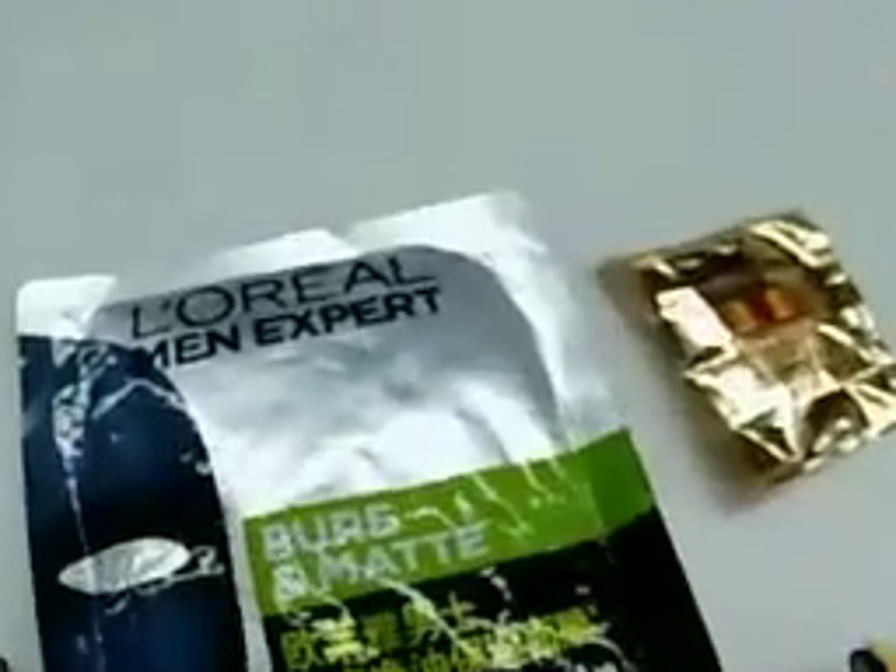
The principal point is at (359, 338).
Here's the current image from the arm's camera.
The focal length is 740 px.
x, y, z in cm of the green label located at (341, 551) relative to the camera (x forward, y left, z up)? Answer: (12.4, 1.1, -3.5)
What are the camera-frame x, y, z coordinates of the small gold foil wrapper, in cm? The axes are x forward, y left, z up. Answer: (15.4, -8.0, 0.9)
